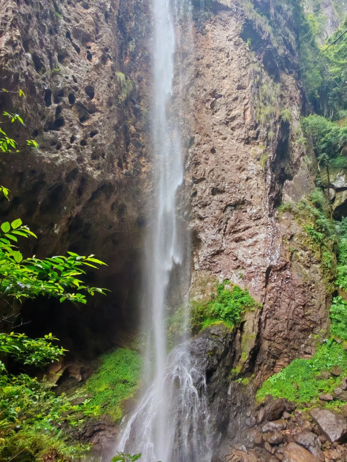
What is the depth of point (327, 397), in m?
6.926
